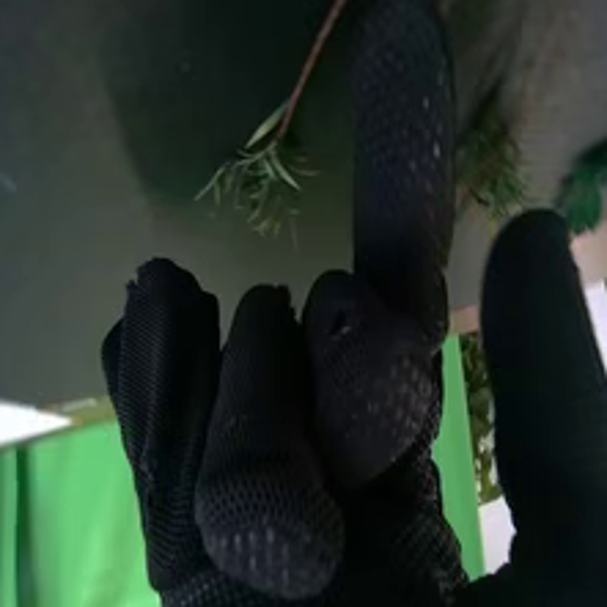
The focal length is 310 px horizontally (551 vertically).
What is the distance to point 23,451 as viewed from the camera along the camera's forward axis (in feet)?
3.527

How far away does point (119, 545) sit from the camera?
1088 mm

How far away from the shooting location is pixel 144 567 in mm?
1092

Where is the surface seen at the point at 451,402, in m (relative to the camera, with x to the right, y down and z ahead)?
(0.669, 0.251, 1.391)

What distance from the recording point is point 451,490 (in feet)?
4.335

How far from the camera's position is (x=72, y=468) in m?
1.097

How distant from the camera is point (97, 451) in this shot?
111.9cm

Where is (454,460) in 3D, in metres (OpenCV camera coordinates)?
(0.660, 0.385, 1.346)

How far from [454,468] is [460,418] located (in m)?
0.129

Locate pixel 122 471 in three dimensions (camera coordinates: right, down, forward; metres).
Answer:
(-0.660, 0.343, 1.126)

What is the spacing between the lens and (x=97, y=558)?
107.0 centimetres

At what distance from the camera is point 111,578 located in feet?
3.503

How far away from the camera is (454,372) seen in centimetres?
142.0
